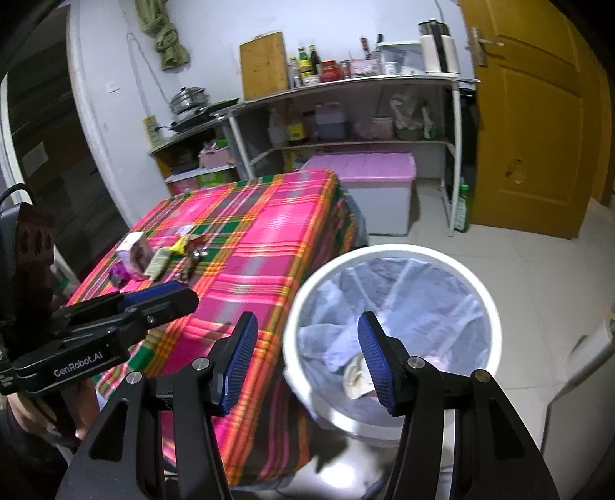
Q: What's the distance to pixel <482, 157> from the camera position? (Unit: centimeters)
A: 76.5 centimeters.
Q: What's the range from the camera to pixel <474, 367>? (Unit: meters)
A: 0.188 meters.
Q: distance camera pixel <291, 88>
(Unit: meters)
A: 1.124 meters.
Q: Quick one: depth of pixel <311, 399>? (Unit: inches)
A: 7.3 inches.
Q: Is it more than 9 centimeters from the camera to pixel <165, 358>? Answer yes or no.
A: Yes.
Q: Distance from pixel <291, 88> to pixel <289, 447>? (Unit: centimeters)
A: 152.3 centimeters.
